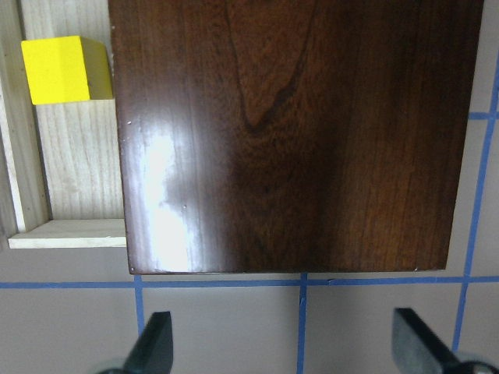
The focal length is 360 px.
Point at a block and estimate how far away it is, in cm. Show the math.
Pixel: (66, 66)
Edge pixels: (63, 36), (70, 101)
Size in the image = √((70 - 63)² + (101 - 36)²) = 65 px
Real size ≈ 5.0 cm
Distance from the camera = focal length · real size / size in the image = 360 · 5.0 / 65 = 27.7 cm
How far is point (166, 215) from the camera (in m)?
0.281
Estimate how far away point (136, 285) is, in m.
0.527
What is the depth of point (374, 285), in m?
0.532
